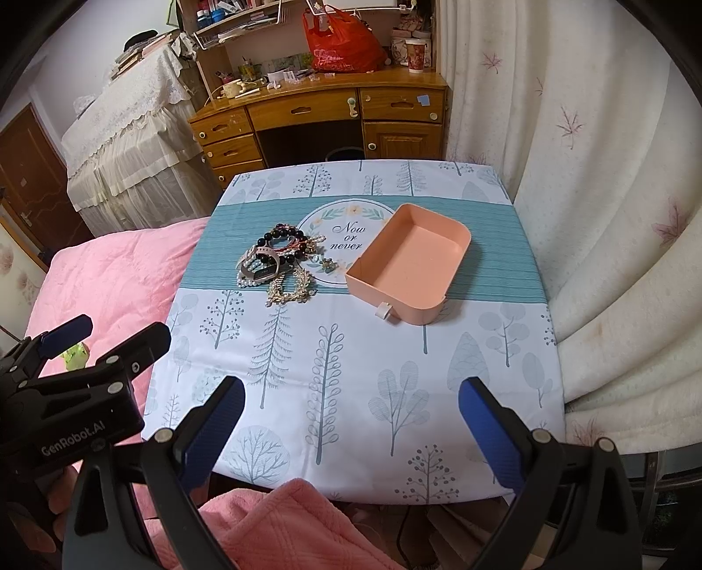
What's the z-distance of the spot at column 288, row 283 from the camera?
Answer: Somewhere near 42.4 centimeters.
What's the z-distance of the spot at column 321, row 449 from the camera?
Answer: Somewhere near 29.8 centimeters.
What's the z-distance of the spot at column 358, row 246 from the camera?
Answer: Somewhere near 44.3 centimeters.
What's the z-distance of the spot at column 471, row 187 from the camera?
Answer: Somewhere near 49.6 centimeters.
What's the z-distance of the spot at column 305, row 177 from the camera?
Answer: Somewhere near 56.4 centimeters.
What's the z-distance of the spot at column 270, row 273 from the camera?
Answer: Somewhere near 41.8 centimeters.
